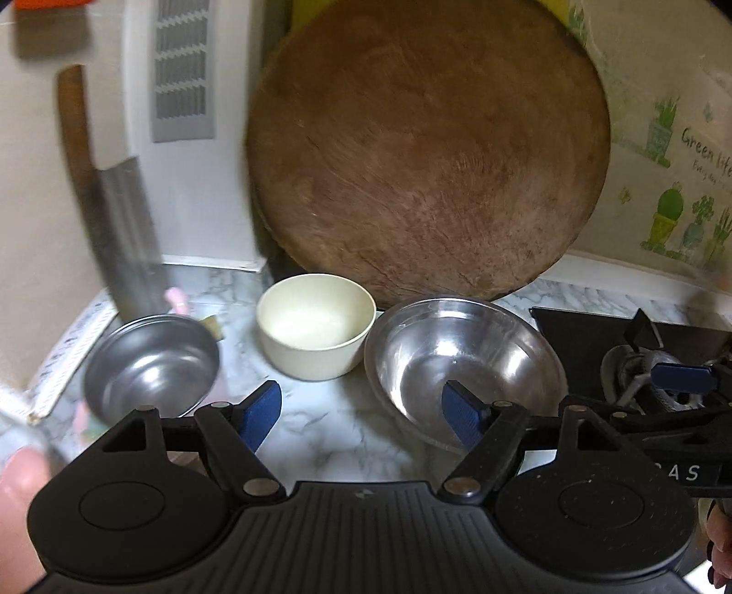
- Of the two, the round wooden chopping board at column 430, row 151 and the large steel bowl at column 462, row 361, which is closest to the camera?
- the round wooden chopping board
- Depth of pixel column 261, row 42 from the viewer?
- around 252 mm
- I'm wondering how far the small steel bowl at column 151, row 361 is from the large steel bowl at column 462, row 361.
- around 306 mm
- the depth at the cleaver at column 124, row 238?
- around 286 mm
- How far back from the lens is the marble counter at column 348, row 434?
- around 281 mm
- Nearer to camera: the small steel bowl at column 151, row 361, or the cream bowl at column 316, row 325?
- the small steel bowl
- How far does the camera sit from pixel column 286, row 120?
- around 262 mm
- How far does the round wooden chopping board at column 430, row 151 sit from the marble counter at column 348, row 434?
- around 263 mm
